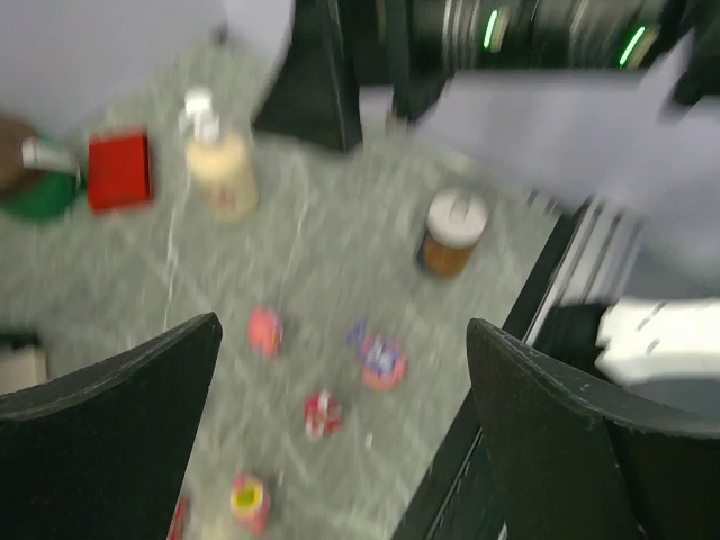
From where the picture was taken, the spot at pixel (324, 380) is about 540 mm away.
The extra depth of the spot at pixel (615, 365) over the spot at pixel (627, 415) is 329 mm.
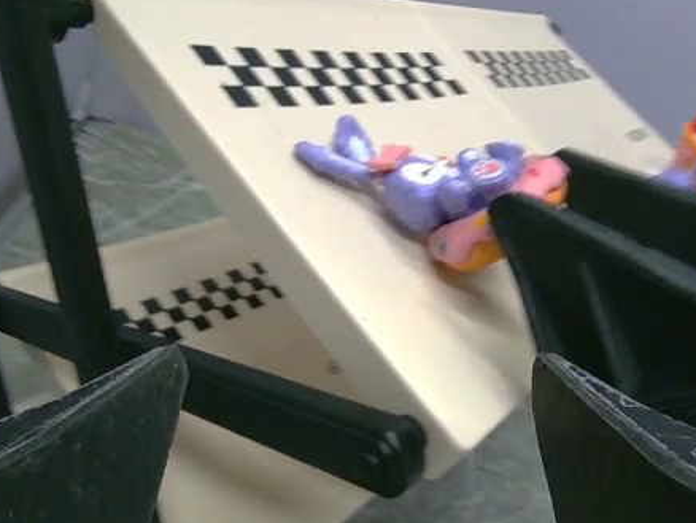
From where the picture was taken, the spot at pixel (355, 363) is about 214 mm away.
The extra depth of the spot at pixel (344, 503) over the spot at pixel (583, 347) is 190 mm.
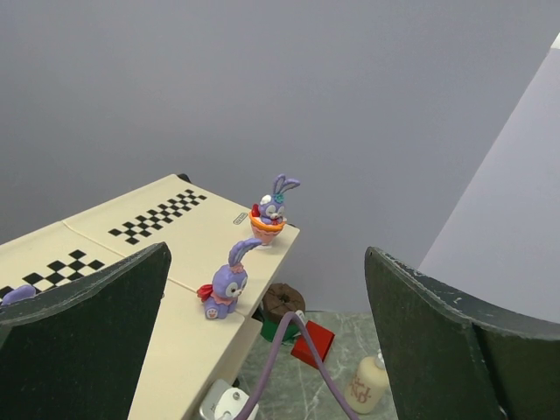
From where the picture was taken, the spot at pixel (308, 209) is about 862 mm away.
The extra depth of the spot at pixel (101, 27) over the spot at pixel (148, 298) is 415 mm.
